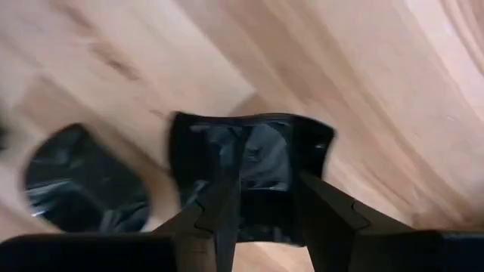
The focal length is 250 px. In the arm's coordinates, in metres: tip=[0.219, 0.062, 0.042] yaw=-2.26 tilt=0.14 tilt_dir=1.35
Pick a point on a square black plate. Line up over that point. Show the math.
Square black plate: pixel (264, 163)
Where the gripper would land: (273, 140)
Gap right in the image ≈ -0.005 m
Gap up in the image ≈ -0.014 m
Image right, in the arm's axes = (cos(yaw), sin(yaw)) = (cos(-2.26), sin(-2.26)) = (-0.636, -0.772)
Image up, in the arm's axes = (-sin(yaw), cos(yaw)) = (0.772, -0.636)
Move = gap right × image right + gap up × image up = -0.005 × (-0.636, -0.772) + (-0.014) × (0.772, -0.636) = (-0.008, 0.013) m
Target = tip + move = (0.219, 0.062) + (-0.008, 0.013) = (0.211, 0.075) m
Length of the move = √((-0.008)² + 0.013²) = 0.015 m
Already lined up (within 0.02 m)? 0.015 < 0.02, so yes
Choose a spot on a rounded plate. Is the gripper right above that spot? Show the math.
Rounded plate: pixel (79, 188)
Where the gripper would land: (273, 140)
Gap right in the image ≈ -0.133 m
Gap up in the image ≈ -0.042 m
Image right, in the arm's axes = (cos(yaw), sin(yaw)) = (cos(-2.26), sin(-2.26)) = (-0.636, -0.772)
Image up, in the arm's axes = (-sin(yaw), cos(yaw)) = (0.772, -0.636)
Move = gap right × image right + gap up × image up = -0.133 × (-0.636, -0.772) + (-0.042) × (0.772, -0.636) = (0.052, 0.129) m
Target = tip + move = (0.219, 0.062) + (0.052, 0.129) = (0.271, 0.191) m
Length of the move = √(0.052² + 0.129²) = 0.139 m
Lined up (within 0.02 m)? 0.139 ≥ 0.02, so no
